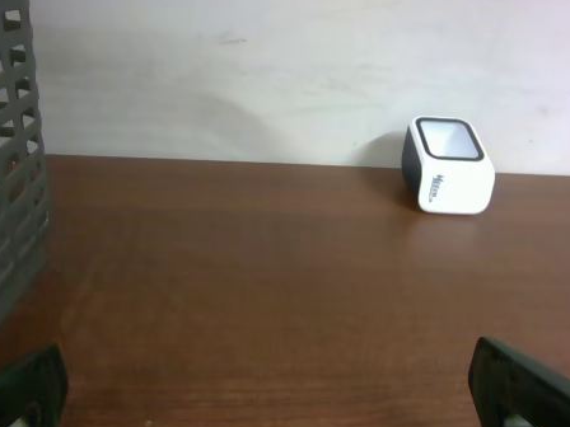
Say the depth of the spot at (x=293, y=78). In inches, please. 22.7 inches
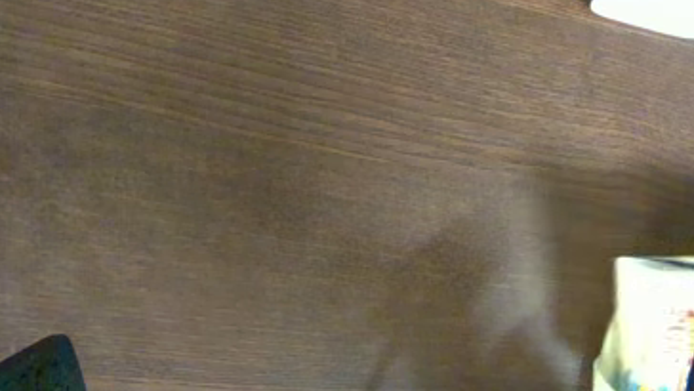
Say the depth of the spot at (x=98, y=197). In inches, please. 13.3 inches
